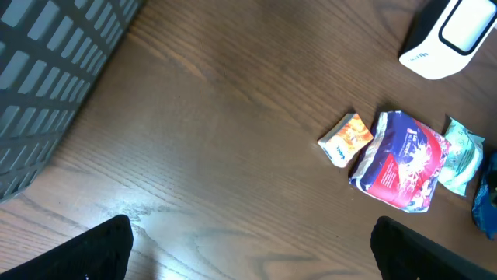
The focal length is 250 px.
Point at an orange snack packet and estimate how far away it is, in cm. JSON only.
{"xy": [349, 136], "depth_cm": 38.3}
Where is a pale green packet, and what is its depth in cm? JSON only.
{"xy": [464, 158], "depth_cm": 42.7}
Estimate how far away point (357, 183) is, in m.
0.40
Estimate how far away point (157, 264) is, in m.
0.36
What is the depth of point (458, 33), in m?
0.38
